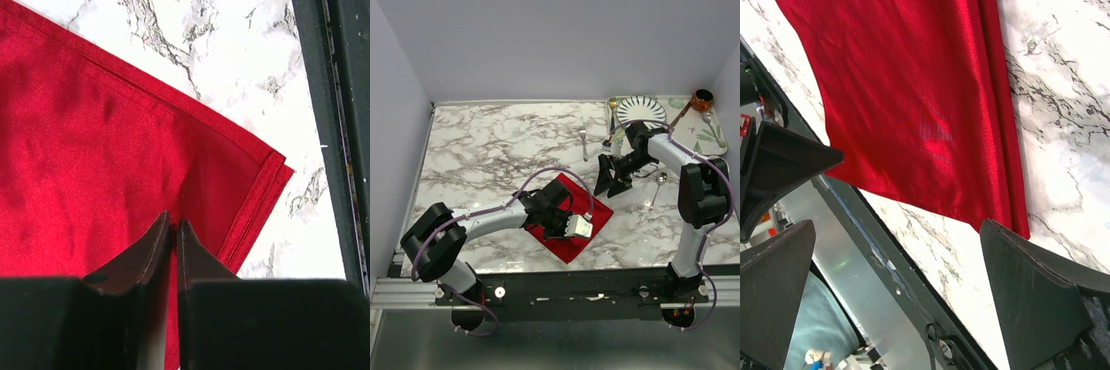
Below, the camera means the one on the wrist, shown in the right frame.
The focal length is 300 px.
(1) The cloth at (914, 100) or the spot at pixel (884, 123): which one is farther away from the camera?
Solution: The spot at pixel (884, 123).
(2) From where this photo was taken, how far away is the spot at pixel (1059, 352) in cm?
Solution: 7.5cm.
(3) Which one is closer up, the spot at pixel (878, 168) or the spot at pixel (1005, 148)?
Solution: The spot at pixel (1005, 148).
(4) What's the distance to the spot at pixel (946, 282) from the camera position in cm?
Solution: 32.6cm.
(5) Would the spot at pixel (942, 176) be more than 40cm from the camera in this shot?
Solution: Nope.
(6) Depth to the spot at pixel (831, 138), please. I need it in cm.
Solution: 35.3cm.
